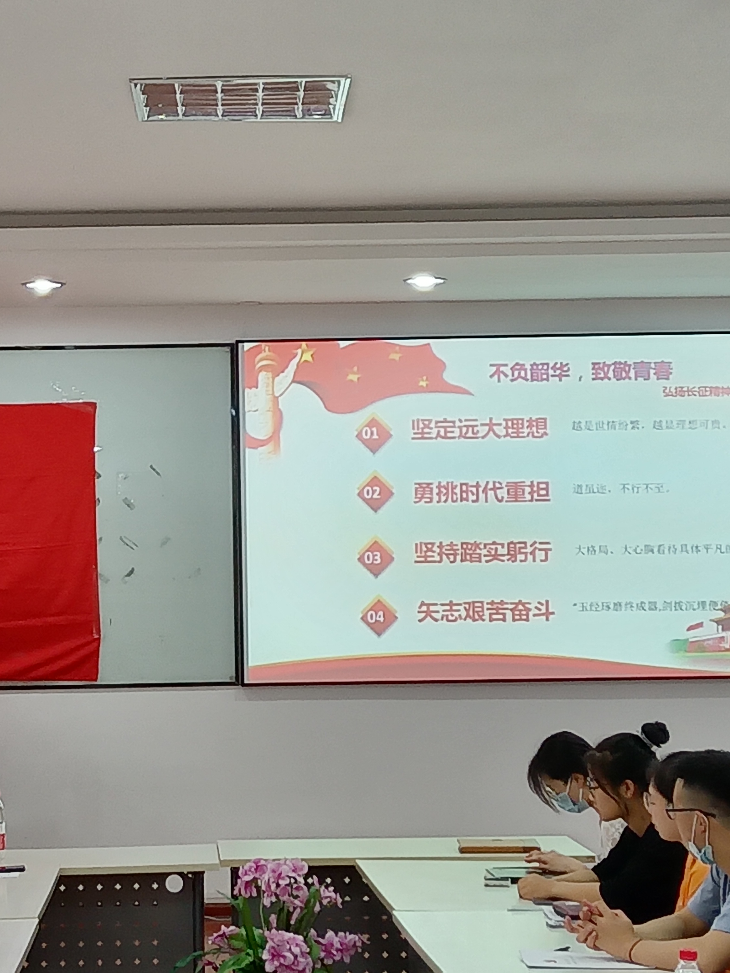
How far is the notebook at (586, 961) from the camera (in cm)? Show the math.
Opposite edges: (522, 962), (652, 967)
Real size ~ 29.4 cm
Apparent size = sqrt((652 - 522)**2 + (967 - 962)**2) = 130 px
Focal length ~ 2510 px
Depth = focal length * real size / apparent size = 2510 * 29.4 / 130 = 567.6 cm
